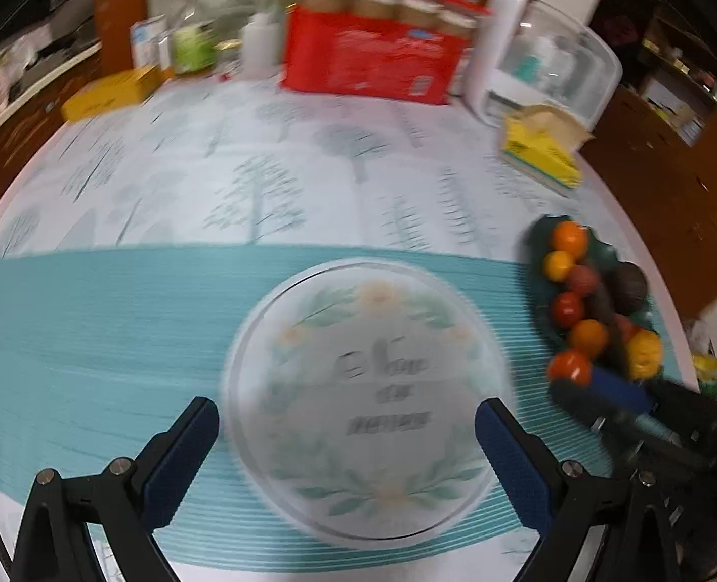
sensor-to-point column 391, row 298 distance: 23cm.
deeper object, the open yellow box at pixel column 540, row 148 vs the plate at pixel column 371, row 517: The open yellow box.
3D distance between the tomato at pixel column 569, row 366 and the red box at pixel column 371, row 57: 46cm.
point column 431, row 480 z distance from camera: 16cm.
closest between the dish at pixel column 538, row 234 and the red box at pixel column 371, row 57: The dish.
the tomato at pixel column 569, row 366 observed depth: 14cm.
